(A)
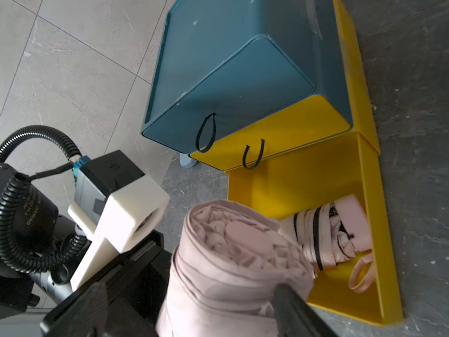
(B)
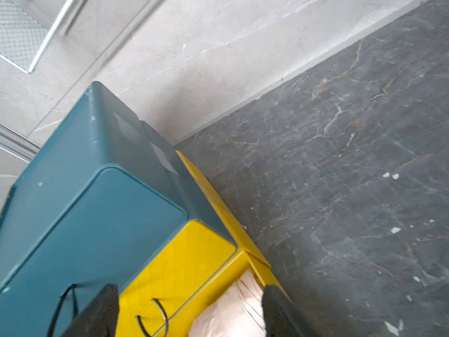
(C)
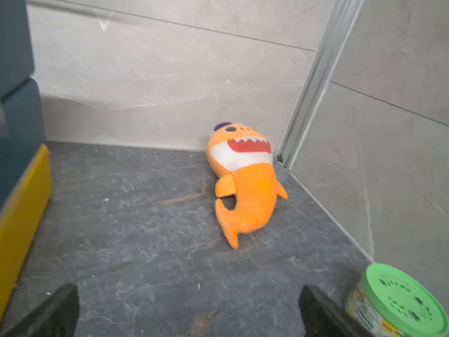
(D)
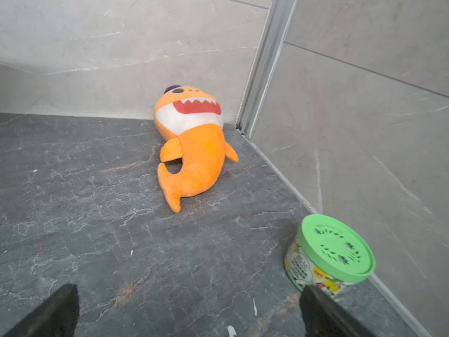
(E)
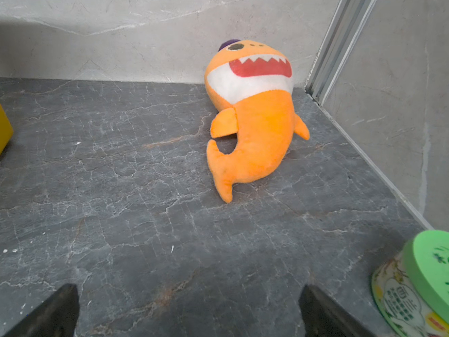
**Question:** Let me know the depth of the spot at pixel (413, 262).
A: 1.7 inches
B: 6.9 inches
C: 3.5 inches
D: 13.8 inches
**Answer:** B

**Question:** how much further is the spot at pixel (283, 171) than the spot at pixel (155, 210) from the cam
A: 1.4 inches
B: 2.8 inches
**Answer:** B

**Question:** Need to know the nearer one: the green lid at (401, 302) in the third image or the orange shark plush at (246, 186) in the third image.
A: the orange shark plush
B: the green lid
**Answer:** B

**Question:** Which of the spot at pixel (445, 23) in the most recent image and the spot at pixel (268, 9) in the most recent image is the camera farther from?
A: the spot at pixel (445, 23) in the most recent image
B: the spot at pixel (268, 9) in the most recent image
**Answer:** B

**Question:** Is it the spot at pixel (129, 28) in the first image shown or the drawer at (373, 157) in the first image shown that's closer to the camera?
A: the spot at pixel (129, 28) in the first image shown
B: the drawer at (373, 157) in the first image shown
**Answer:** B

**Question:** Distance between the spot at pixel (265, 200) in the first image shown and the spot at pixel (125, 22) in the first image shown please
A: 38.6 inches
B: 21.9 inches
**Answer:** B

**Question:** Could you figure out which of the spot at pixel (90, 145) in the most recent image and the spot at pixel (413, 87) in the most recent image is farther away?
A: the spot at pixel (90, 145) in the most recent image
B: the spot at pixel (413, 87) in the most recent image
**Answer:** B

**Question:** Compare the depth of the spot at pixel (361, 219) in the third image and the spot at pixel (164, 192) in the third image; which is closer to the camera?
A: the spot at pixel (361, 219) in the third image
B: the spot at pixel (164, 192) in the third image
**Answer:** B

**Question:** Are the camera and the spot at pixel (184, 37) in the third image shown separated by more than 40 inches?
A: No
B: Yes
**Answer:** A

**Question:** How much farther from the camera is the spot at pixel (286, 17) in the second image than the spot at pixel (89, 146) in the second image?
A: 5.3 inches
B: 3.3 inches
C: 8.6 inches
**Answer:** C

